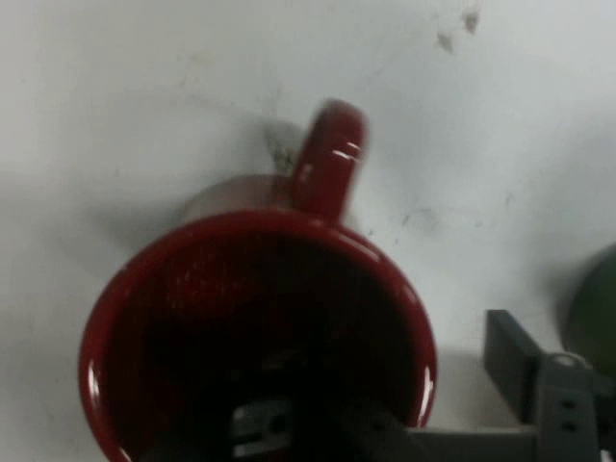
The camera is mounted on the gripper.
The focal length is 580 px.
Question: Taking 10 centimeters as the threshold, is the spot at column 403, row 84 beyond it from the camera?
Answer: yep

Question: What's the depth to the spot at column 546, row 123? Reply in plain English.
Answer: Looking through the camera, the spot at column 546, row 123 is about 23.3 centimeters away.

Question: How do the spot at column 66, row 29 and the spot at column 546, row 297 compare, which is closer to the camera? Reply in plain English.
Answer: Of the spot at column 66, row 29 and the spot at column 546, row 297, the one in front from the camera's view is the spot at column 66, row 29.

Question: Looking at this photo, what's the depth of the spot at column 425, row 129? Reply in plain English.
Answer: The camera sees the spot at column 425, row 129 at a depth of 23.2 centimeters.

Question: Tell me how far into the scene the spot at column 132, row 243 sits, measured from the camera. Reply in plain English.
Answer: The camera is separated from the spot at column 132, row 243 by 24.0 centimeters.

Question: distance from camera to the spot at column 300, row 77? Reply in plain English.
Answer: The camera sees the spot at column 300, row 77 at a depth of 22.4 centimeters.

